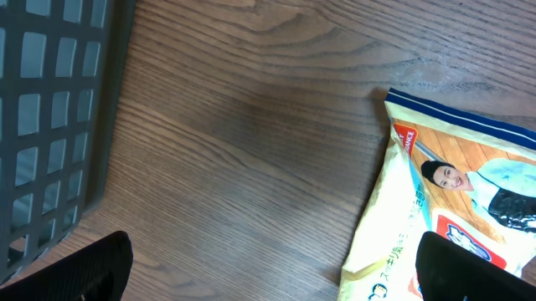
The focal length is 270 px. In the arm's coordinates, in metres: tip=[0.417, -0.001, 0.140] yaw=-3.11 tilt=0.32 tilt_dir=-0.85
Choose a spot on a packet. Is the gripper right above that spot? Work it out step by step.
Packet: at (455, 188)
Going straight down, the gripper lands at: (303, 155)
Offset right in the picture ≈ 0.120 m
Offset up in the picture ≈ -0.020 m
Picture right, in the arm's axes = (cos(yaw), sin(yaw)) = (cos(-3.11), sin(-3.11)) = (-1.000, -0.032)
Picture up, in the arm's axes = (-sin(yaw), cos(yaw)) = (0.032, -1.000)
Move = offset right · picture right + offset up · picture up = 0.120 · (-1.000, -0.032) + (-0.020) · (0.032, -1.000) = (-0.121, 0.016) m
New position = tip + move = (0.417, -0.001) + (-0.121, 0.016) = (0.296, 0.015) m
Distance to move = √((-0.121)² + 0.016²) = 0.122 m
Lined up (within 0.02 m)? 0.122 ≥ 0.02, so no
